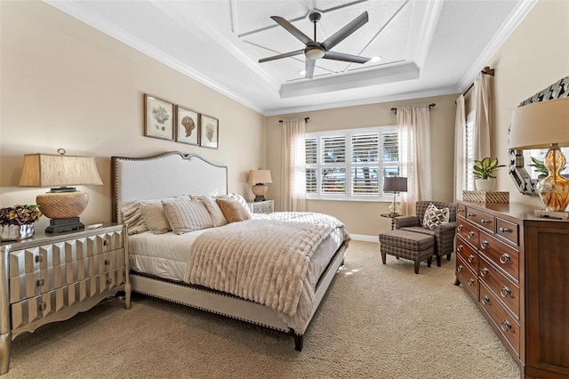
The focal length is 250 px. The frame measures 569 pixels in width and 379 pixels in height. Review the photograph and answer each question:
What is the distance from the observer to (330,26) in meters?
3.00

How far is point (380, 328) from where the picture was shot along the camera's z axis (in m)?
2.09

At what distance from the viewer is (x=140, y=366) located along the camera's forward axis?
1.67 metres

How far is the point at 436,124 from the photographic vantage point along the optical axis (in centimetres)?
462

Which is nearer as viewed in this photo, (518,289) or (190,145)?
(518,289)

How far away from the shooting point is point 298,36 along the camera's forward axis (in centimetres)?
244

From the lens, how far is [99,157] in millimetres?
2686

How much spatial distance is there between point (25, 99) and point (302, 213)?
121 inches

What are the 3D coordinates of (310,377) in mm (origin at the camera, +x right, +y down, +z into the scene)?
(166, 1189, 1564)

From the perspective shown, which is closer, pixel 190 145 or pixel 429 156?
pixel 190 145

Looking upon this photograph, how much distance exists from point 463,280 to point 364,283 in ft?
3.39

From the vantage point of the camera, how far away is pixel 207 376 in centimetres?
158

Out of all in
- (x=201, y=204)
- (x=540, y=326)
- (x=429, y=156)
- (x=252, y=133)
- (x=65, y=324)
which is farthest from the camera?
(x=252, y=133)

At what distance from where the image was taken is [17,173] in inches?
82.0

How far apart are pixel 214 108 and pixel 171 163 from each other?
4.77 feet

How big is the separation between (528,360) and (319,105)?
495 cm

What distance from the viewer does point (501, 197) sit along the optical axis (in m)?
2.45

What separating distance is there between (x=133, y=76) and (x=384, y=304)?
151 inches

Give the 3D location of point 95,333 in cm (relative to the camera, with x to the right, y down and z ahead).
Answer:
(-156, 119, 204)

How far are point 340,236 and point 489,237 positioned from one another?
1.57m

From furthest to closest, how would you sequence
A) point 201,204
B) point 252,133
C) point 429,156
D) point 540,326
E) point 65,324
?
point 252,133 → point 429,156 → point 201,204 → point 65,324 → point 540,326

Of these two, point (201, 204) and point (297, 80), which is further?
point (297, 80)

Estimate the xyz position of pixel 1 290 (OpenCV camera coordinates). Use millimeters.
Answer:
(-1806, 643, 1577)
